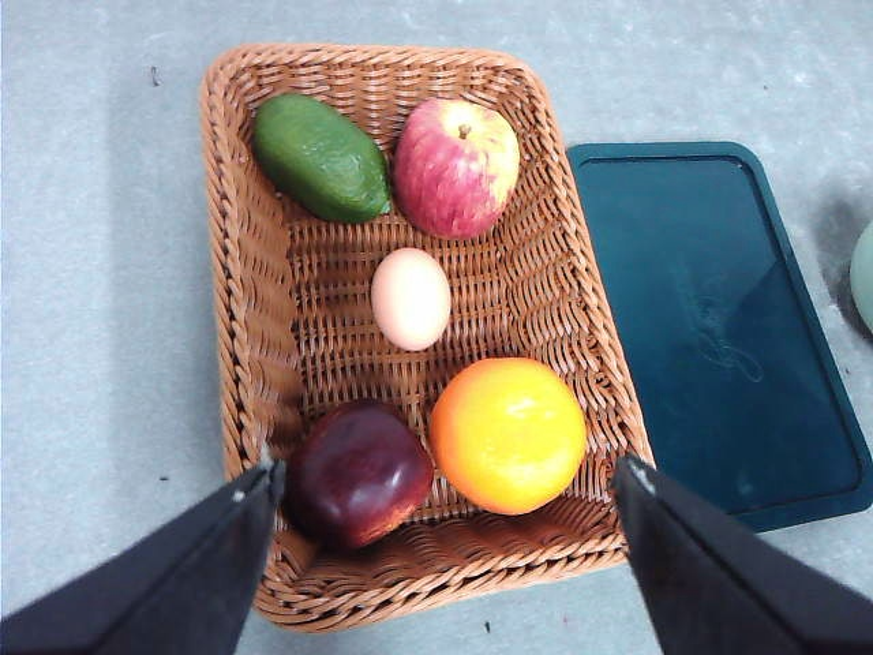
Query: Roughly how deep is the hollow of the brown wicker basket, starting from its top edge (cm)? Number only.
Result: 5.7
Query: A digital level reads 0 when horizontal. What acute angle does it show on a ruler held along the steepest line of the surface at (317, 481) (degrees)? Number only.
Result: 36
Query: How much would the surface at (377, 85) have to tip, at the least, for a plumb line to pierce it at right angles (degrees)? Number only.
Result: 70
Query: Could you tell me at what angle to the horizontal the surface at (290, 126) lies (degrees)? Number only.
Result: 23
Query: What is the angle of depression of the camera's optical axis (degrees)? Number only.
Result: 67
